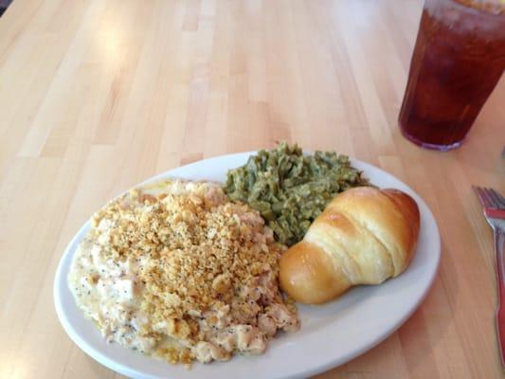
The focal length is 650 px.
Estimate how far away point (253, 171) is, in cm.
52.4
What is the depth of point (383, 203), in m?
0.461
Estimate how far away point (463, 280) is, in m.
0.500
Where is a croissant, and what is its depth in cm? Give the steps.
Position in the image: (351, 244)
Endpoints: (283, 289), (416, 204)
Size in pixels = √((416 − 283)² + (289 − 204)²) = 158 px
Physical size ≈ 11.0 cm
Depth = focal length × physical size / size in pixels = 650 × 11.0 / 158 = 45.3 cm
